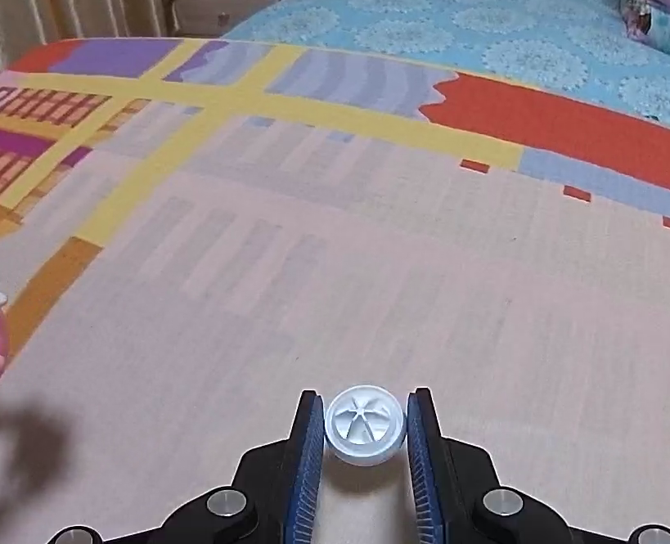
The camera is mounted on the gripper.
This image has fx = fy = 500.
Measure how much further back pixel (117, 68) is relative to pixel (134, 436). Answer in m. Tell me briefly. Approximately 0.198 meters.
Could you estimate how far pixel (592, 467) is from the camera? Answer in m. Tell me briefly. Maybe 0.130 meters.
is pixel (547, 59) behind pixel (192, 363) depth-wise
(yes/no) yes
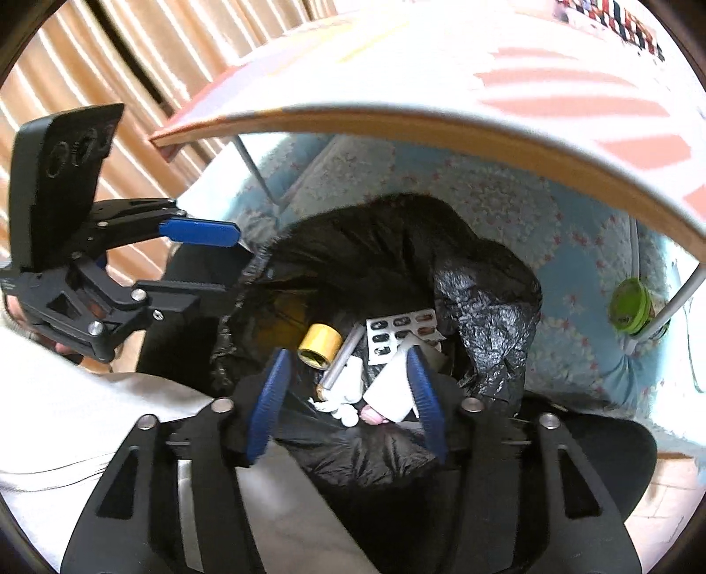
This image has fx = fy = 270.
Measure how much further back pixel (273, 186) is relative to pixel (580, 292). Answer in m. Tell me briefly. Approximately 0.282 meters.
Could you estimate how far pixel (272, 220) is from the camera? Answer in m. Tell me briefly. Maybe 0.509 meters.
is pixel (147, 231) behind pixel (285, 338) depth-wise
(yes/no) no
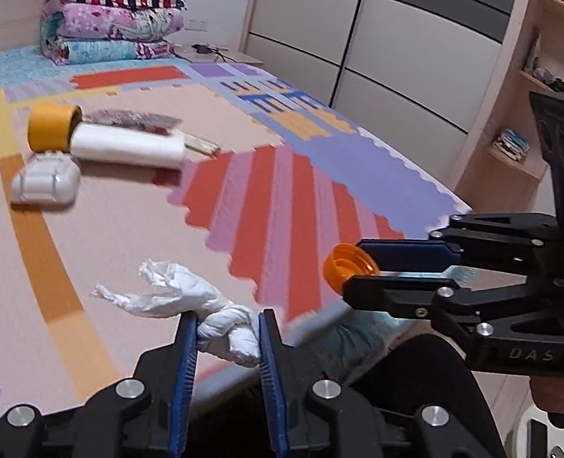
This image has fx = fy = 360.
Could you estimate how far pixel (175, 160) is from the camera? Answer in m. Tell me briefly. Maybe 0.283 meters.
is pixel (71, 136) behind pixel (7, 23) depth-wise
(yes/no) no
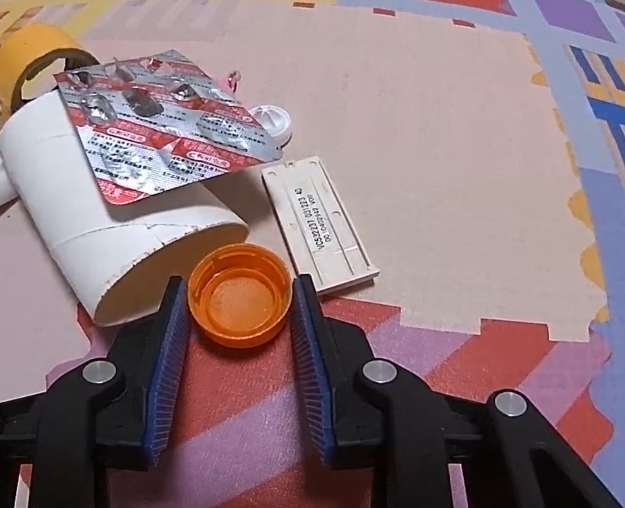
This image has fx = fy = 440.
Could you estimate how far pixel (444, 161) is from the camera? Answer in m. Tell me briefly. Maybe 0.169 meters.
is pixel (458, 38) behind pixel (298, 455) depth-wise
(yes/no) yes
